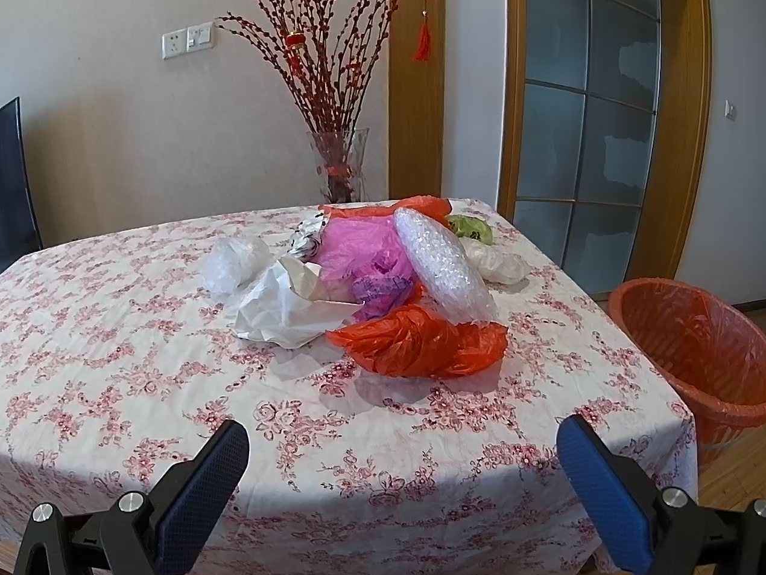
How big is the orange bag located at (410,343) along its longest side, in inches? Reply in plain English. The overall length of the orange bag located at (410,343) works out to 5.2 in.
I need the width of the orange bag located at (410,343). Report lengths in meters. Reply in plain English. The physical width of the orange bag located at (410,343) comes out to 0.053 m.
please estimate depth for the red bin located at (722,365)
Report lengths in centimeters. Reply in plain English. The estimated depth of the red bin located at (722,365) from the camera is 41.5 cm.
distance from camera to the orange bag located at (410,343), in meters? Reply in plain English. Along the camera's viewing axis, the orange bag located at (410,343) is 0.256 m out.
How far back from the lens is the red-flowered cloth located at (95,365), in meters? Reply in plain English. Looking through the camera, the red-flowered cloth located at (95,365) is about 0.275 m away.
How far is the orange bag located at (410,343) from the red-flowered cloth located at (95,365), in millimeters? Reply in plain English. distance from the orange bag located at (410,343) to the red-flowered cloth located at (95,365) is roughly 315 mm
